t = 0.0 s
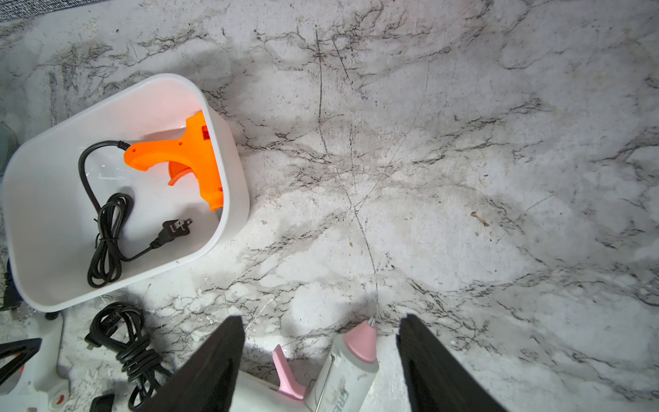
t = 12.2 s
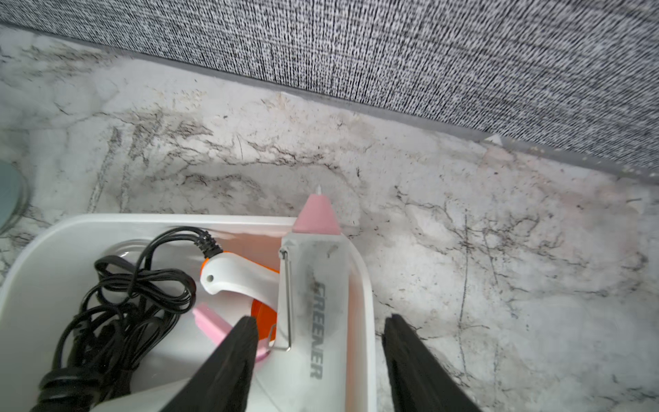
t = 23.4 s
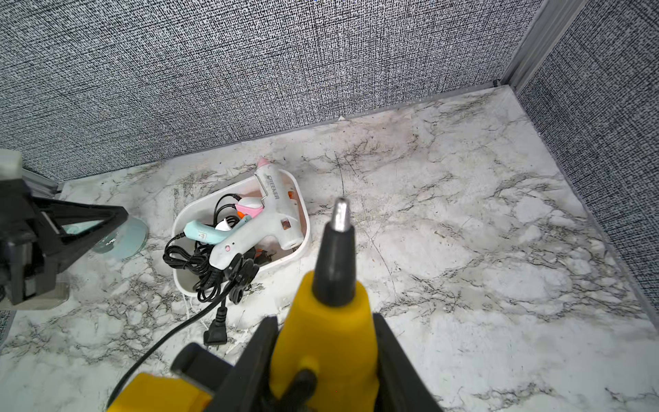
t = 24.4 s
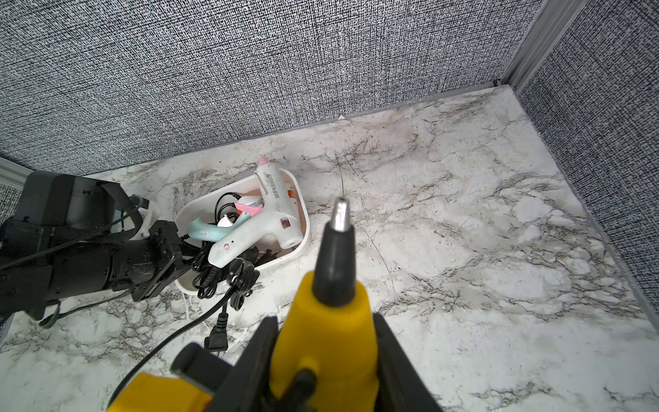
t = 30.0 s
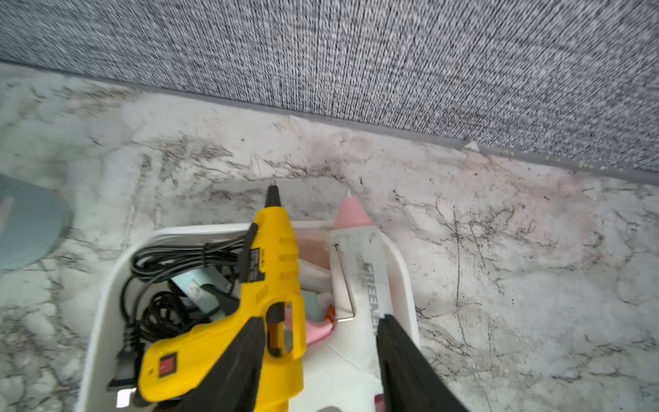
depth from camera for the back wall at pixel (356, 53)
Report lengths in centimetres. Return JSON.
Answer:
{"result_cm": 24.3}
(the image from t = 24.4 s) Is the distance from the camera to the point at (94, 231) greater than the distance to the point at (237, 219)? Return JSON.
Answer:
{"result": false}
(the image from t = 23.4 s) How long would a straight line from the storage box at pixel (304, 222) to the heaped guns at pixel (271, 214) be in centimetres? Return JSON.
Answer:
{"result_cm": 6.2}
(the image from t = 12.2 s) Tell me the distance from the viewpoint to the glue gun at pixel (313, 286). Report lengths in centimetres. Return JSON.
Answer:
{"result_cm": 12.4}
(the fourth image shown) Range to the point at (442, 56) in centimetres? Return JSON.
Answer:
{"result_cm": 46.0}
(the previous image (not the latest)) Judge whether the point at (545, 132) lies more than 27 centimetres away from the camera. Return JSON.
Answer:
{"result": true}
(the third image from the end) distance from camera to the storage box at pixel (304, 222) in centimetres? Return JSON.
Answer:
{"result_cm": 40.4}
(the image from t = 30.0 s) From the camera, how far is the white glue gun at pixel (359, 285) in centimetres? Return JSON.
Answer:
{"result_cm": 15.8}
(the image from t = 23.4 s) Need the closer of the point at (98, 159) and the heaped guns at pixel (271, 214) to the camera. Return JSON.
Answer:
{"result": "heaped guns at pixel (271, 214)"}
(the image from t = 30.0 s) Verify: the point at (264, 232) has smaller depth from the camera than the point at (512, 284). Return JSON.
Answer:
{"result": true}
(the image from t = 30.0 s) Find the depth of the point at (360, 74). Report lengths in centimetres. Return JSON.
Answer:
{"result_cm": 26.1}
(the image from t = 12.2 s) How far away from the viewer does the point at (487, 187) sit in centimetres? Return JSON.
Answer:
{"result_cm": 24.2}
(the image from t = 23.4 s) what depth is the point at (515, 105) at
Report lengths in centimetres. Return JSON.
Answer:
{"result_cm": 48.5}
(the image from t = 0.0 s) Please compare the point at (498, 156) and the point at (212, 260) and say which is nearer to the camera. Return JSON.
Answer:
{"result": "point at (498, 156)"}
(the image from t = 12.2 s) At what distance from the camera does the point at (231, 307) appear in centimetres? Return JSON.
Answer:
{"result_cm": 21.0}
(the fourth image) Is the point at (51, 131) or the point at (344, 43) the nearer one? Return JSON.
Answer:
{"result": "point at (344, 43)"}
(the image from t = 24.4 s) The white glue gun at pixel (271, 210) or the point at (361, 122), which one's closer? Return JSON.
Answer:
{"result": "white glue gun at pixel (271, 210)"}
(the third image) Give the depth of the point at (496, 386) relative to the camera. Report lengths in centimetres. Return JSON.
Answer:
{"result_cm": 31.7}
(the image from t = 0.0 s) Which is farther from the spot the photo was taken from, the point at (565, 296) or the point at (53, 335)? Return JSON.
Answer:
{"result": "point at (53, 335)"}
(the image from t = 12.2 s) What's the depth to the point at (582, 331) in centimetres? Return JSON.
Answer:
{"result_cm": 21.0}
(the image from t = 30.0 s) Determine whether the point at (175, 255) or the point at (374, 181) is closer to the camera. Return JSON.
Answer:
{"result": "point at (175, 255)"}
